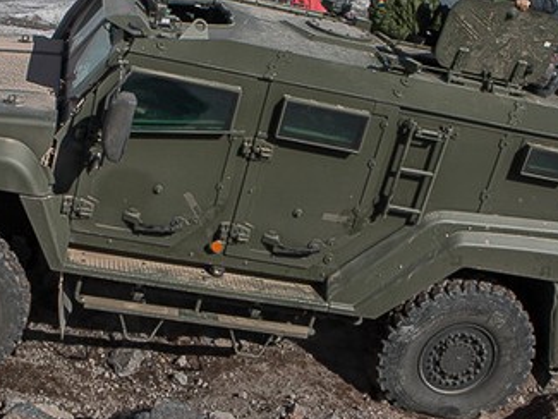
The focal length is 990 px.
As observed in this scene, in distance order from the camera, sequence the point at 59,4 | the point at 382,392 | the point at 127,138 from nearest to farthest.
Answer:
the point at 127,138, the point at 382,392, the point at 59,4

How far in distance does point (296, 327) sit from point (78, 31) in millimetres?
2449

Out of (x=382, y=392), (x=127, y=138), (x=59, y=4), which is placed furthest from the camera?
(x=59, y=4)

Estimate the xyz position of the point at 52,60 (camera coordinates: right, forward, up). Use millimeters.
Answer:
(-1520, 6528, 996)

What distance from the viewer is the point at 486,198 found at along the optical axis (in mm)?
6102

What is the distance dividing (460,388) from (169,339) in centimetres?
190

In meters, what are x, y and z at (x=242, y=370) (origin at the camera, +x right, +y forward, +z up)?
(-0.24, 6.53, -1.05)

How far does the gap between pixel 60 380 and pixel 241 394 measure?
1.13 meters

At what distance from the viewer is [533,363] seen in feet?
22.4

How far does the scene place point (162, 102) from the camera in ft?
17.9

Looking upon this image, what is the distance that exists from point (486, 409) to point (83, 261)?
2.80 m

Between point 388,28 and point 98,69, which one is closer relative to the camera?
point 98,69

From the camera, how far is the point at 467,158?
5964mm

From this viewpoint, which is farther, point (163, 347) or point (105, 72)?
point (163, 347)

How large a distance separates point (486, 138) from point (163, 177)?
6.26 ft

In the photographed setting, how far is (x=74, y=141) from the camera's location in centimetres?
548

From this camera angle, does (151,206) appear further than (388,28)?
No

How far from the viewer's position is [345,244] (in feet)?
19.9

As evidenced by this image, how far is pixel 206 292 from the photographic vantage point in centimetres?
583

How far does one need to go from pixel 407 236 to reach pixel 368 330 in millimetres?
1110

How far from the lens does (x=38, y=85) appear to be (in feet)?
19.7

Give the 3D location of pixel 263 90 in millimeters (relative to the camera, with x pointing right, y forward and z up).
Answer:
(-89, 5553, 670)

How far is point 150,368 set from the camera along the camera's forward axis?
636cm
